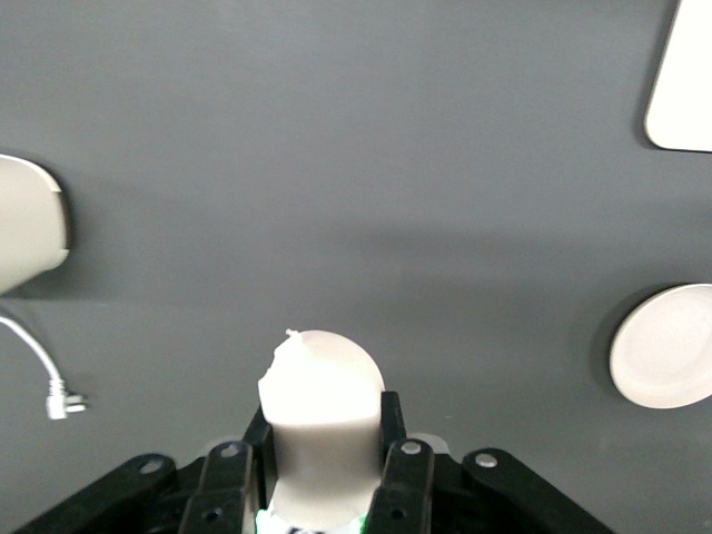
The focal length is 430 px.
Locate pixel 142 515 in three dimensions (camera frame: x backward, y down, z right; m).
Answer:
(-0.102, 0.058, -0.052)

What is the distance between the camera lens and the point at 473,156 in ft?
1.672

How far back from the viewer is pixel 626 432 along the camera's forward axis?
66.9 cm

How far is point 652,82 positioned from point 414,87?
0.274 meters

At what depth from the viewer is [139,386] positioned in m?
0.605

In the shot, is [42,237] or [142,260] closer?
[42,237]

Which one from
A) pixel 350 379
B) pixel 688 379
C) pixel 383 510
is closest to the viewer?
pixel 383 510

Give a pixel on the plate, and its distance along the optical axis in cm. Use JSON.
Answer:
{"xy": [664, 361], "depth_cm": 61.8}

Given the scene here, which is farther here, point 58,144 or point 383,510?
point 58,144

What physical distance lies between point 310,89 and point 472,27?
0.186 m

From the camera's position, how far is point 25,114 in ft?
1.555

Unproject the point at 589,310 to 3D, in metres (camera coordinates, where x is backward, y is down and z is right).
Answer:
(-0.590, 0.054, 0.316)

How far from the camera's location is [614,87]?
488 mm

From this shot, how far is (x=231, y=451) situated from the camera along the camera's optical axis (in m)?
0.118

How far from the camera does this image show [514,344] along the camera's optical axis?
60.4 centimetres

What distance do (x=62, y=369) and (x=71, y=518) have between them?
24.16 inches

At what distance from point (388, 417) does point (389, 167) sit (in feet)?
1.348

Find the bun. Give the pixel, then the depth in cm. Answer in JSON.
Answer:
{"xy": [323, 384], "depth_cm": 12.8}

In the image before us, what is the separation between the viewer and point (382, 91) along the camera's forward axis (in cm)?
48.0
